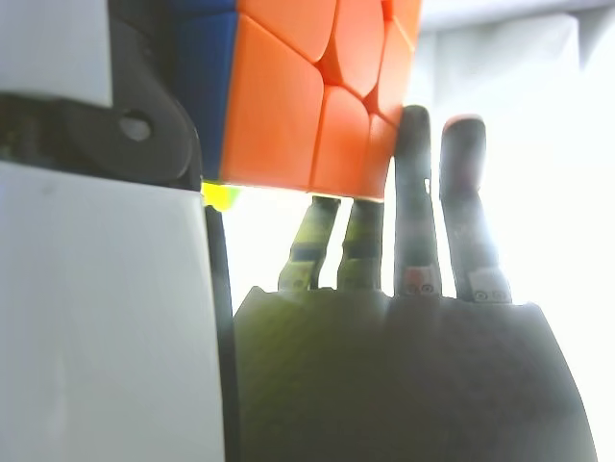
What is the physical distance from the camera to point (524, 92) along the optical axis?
0.30 meters

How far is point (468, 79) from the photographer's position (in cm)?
32.4

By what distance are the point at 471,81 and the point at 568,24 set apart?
9.5 cm

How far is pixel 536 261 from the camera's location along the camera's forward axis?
1.018 feet

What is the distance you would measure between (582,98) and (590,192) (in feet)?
0.30

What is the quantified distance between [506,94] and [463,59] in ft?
0.20

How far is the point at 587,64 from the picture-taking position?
0.895ft

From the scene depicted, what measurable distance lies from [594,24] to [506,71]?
8.0 centimetres

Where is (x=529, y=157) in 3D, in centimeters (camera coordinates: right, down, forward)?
(21.0, -7.9, 30.5)

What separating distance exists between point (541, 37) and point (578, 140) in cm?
10.9

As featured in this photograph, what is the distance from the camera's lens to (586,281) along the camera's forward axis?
11.35 inches

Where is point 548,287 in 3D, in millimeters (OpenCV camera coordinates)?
(230, 55, 306)

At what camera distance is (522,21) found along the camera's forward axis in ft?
0.96

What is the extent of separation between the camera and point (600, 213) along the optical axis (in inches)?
11.04

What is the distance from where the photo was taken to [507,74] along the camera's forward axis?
30.5cm

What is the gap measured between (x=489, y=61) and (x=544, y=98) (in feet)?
0.22

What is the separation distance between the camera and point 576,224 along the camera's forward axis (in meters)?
0.29

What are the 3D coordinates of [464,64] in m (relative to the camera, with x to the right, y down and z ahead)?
(0.151, -0.186, 0.323)
